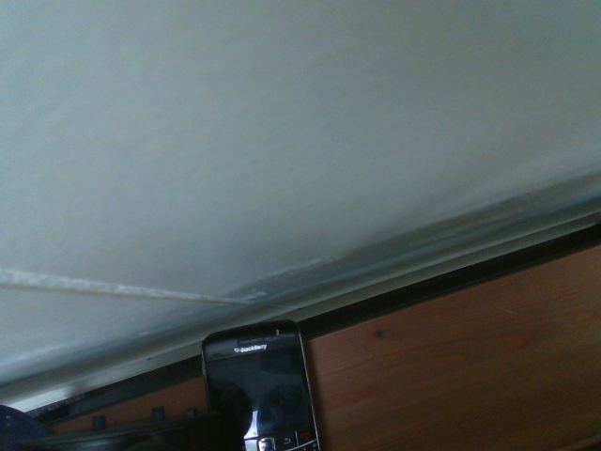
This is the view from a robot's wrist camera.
A string stretched from the point at x=555, y=392 to the black phone at x=258, y=396 would measure 177 mm.
From the viewpoint of this photo, the point at x=518, y=354 is 347 mm away.
The distance from the camera to the black phone at x=258, y=396 is 336 mm.
As the crow flies, the point at x=568, y=423 to the point at x=243, y=365 is 195 mm.
The distance between the camera and the point at x=555, y=392 comes out to 343 mm.
From the viewpoint of this photo, the point at x=579, y=276 is 353 mm away.
From the look of it, the point at x=568, y=423 is 340 mm from the camera.
The point at x=222, y=396 appears at a camera distance of 336 mm.
